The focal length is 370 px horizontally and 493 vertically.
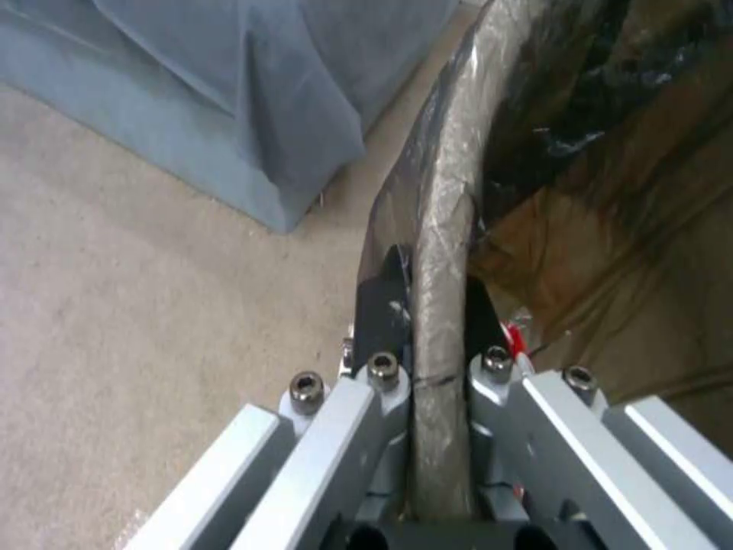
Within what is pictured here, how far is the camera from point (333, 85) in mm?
426

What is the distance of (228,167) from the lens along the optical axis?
1.809 feet

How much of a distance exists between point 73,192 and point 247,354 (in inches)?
17.39

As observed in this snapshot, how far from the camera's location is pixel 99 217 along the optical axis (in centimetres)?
62.0

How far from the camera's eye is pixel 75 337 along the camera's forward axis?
0.502 meters

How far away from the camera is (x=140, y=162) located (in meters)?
0.690

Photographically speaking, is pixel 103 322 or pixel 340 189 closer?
pixel 103 322

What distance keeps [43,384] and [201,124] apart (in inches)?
12.61

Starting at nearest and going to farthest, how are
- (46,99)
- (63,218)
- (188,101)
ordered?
(188,101)
(63,218)
(46,99)

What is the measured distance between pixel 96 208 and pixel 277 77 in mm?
440

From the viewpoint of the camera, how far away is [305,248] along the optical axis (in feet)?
1.884

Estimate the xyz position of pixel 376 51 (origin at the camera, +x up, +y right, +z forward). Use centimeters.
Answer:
(24.5, 1.5, 52.9)

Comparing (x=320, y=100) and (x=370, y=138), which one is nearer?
(x=320, y=100)

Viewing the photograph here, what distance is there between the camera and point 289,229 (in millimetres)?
583

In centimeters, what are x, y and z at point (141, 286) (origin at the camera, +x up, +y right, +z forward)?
(-0.5, -32.7, 54.5)

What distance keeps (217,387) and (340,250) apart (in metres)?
0.225

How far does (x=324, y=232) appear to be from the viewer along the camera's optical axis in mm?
590

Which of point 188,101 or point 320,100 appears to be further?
point 188,101

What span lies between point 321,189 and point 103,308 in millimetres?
337

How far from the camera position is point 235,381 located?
1.531 ft

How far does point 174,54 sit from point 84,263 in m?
0.306

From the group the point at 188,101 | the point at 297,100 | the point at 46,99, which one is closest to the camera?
the point at 297,100

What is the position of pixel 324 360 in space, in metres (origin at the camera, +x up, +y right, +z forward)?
(-0.075, -0.053, 0.478)
